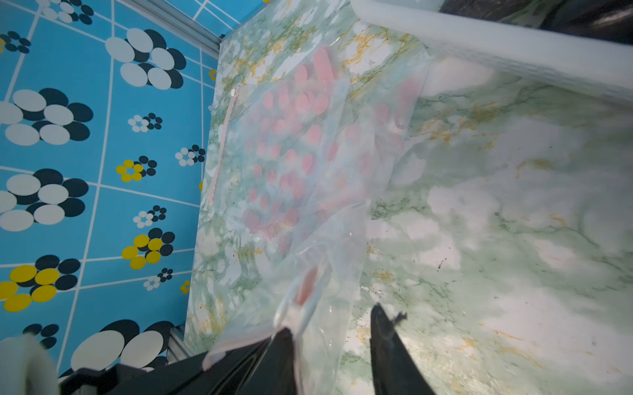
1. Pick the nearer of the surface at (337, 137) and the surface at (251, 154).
The surface at (337, 137) and the surface at (251, 154) differ in depth, and the closer of them is the surface at (337, 137).
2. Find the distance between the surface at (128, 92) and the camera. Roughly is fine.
The surface at (128, 92) has a depth from the camera of 49 cm.
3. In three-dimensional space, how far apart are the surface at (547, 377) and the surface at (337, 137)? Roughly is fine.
The surface at (547, 377) and the surface at (337, 137) are 28 cm apart.
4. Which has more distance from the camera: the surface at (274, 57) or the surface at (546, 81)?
Ranking the surface at (546, 81) and the surface at (274, 57) by depth, the farther comes out as the surface at (274, 57).
